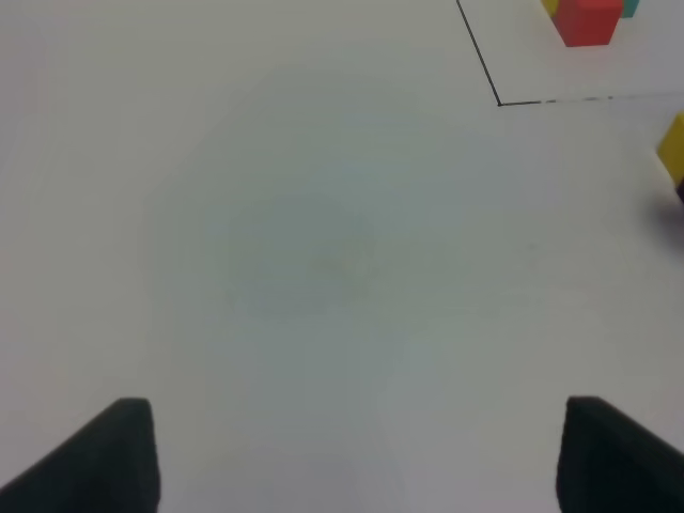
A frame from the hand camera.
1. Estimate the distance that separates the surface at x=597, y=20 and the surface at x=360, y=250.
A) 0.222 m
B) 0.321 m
B
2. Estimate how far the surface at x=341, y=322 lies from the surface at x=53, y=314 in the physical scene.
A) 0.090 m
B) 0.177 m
B
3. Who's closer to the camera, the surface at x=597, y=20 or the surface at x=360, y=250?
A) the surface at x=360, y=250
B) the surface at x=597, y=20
A
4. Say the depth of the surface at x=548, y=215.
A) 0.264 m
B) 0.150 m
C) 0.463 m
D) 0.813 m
C
